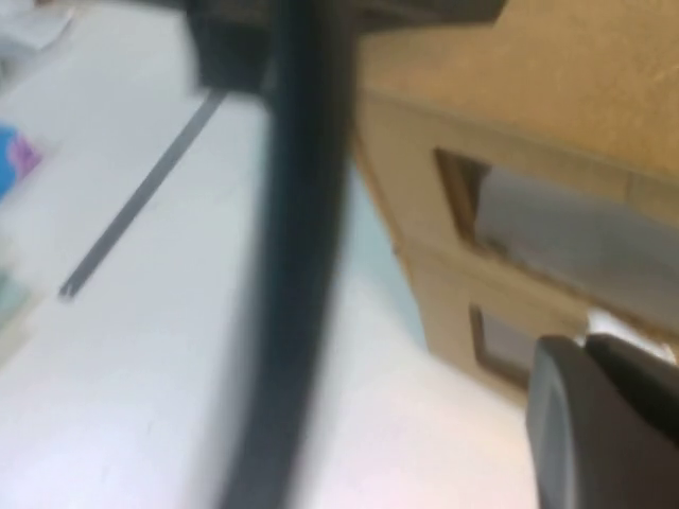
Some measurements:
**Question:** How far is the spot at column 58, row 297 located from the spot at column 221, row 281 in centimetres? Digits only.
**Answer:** 19.8

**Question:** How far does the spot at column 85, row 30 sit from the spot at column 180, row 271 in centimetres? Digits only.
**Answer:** 60.8

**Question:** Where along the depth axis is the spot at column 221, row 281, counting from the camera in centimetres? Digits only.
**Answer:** 62.8

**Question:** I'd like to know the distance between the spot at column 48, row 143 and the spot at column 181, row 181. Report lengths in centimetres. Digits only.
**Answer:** 27.0

